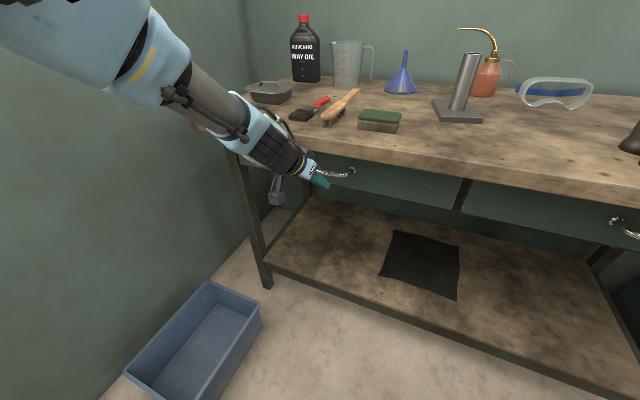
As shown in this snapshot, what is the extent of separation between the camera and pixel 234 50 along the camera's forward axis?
3.711 feet

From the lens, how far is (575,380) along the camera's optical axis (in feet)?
2.526

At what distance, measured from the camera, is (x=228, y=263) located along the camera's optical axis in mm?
1408

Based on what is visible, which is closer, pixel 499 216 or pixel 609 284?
pixel 499 216

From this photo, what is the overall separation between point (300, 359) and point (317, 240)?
500mm

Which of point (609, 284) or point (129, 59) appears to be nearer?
point (129, 59)

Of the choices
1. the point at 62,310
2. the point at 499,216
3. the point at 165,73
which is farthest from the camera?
the point at 62,310

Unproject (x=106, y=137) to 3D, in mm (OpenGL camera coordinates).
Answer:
(-653, 191, -753)

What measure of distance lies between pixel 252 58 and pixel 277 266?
1.024 meters

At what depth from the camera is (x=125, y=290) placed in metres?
0.917

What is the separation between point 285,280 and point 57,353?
32.92 inches

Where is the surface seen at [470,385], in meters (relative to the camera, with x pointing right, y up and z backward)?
(0.567, -0.699, -0.928)

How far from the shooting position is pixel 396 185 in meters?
0.623

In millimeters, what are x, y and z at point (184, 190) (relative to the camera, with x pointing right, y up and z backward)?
(-581, 41, -1055)

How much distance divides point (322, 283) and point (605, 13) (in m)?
1.256

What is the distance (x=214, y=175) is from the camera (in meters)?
1.193

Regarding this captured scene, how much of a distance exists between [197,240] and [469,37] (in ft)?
4.561

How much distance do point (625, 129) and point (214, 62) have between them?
132.0cm

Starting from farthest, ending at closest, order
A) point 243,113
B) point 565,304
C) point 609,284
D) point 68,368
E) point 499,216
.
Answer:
point 609,284
point 565,304
point 68,368
point 499,216
point 243,113

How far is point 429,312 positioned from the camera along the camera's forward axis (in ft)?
2.966

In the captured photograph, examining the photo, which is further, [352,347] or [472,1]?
[352,347]

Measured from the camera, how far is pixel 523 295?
3.116ft

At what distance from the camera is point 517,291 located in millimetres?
964
